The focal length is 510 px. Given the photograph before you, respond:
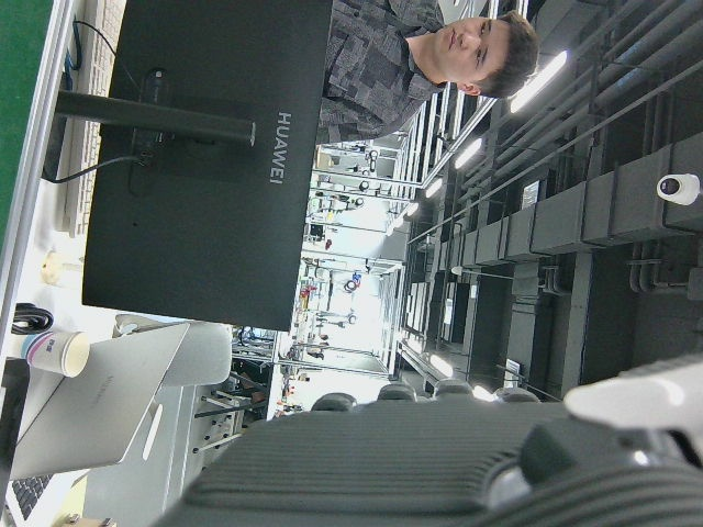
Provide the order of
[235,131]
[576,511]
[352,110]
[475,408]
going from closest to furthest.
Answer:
[576,511]
[475,408]
[235,131]
[352,110]

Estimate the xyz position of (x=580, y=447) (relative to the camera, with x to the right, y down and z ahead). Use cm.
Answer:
(3.4, 2.7, 7.7)

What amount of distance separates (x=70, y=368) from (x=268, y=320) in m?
0.32

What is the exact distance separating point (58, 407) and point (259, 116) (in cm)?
58.0

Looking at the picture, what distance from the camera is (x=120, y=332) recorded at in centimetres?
113.6

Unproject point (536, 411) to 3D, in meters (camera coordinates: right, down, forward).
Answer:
(0.040, 0.032, 0.112)

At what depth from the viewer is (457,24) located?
114.5cm

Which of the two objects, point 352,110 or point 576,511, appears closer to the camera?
point 576,511

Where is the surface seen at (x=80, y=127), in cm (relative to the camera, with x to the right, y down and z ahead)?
(-41.9, -21.5, 78.2)

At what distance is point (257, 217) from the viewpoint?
73.4 cm

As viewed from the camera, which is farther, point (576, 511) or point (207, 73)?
point (207, 73)

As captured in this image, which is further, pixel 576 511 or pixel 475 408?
pixel 475 408

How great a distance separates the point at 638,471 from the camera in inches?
2.73

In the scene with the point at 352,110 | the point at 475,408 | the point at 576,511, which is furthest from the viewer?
the point at 352,110

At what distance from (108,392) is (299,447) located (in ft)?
2.82

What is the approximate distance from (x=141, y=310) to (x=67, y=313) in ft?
0.72

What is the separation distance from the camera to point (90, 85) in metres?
0.79

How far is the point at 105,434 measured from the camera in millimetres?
786

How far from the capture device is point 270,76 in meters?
0.74

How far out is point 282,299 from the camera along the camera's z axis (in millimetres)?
735

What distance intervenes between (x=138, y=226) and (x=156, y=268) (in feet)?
0.21

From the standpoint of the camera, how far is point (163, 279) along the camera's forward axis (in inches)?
29.03
